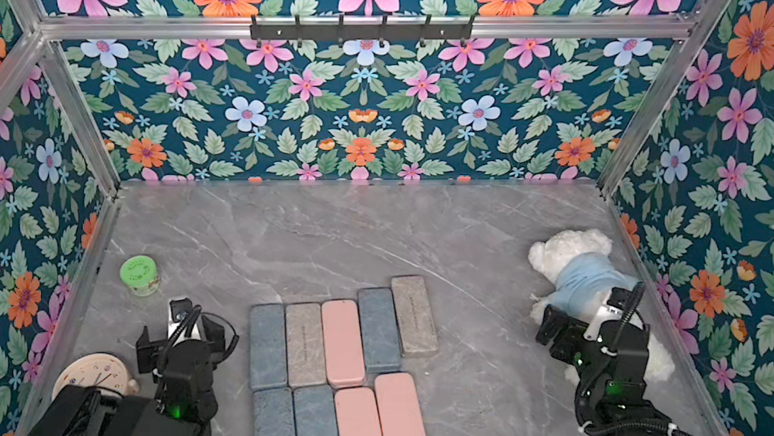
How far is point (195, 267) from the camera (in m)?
1.08
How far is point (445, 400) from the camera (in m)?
0.90
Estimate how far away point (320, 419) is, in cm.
85.0
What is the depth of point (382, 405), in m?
0.87
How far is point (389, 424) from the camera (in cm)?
85.0
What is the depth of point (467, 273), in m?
1.07
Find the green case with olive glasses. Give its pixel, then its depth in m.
(378, 328), 0.948 m
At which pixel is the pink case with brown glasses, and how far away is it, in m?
(342, 328), 0.954 m
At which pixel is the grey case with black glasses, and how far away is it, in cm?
(304, 321), 96.0 cm
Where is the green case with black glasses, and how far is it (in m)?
(415, 324), 0.959 m
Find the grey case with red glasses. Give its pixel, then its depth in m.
(267, 346), 0.930 m
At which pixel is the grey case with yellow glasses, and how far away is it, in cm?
(315, 410), 85.8 cm
